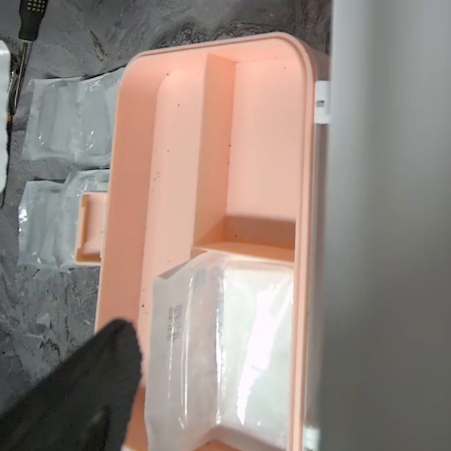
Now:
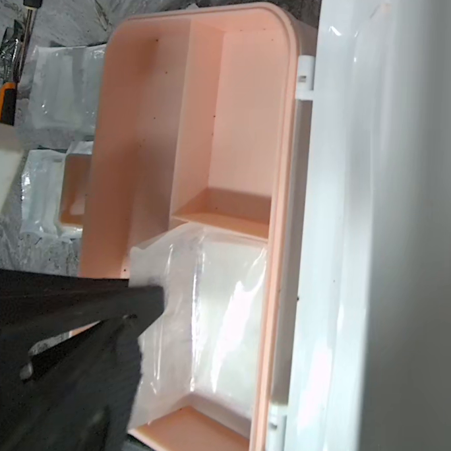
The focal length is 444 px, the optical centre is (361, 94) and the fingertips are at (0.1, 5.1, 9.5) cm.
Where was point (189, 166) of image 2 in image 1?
[207, 196]
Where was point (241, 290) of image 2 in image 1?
[267, 316]
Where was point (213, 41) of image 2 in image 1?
[227, 71]
